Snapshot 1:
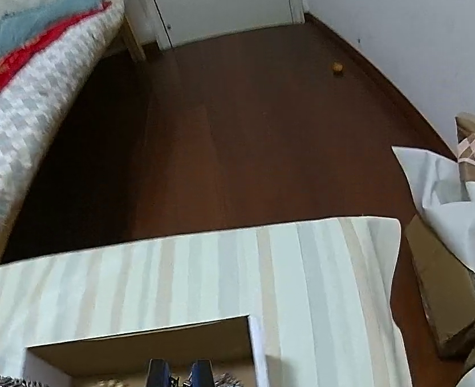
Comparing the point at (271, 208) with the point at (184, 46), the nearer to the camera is the point at (271, 208).
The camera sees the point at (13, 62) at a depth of 105 cm.
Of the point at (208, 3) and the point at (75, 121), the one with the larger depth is the point at (208, 3).
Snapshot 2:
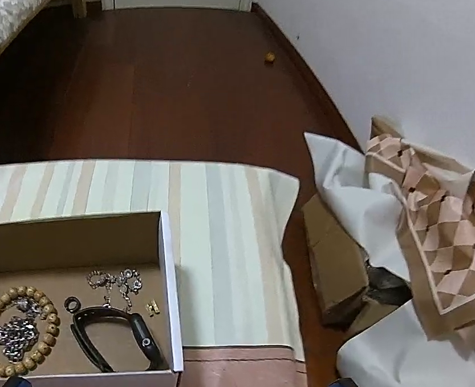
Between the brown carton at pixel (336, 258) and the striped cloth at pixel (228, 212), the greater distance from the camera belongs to the brown carton.
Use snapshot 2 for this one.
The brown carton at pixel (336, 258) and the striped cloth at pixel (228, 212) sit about 44 cm from each other.
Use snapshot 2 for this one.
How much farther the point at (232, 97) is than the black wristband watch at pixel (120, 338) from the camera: 111 cm.
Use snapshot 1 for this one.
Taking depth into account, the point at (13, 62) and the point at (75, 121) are 59 cm apart.
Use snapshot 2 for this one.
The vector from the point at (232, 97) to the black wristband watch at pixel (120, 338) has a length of 121 cm.
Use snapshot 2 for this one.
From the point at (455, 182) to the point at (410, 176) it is 12 cm.
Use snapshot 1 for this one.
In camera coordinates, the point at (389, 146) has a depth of 113 cm.
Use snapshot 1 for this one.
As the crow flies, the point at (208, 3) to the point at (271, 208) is 159 cm.
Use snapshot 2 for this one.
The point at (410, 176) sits 77 cm from the camera.
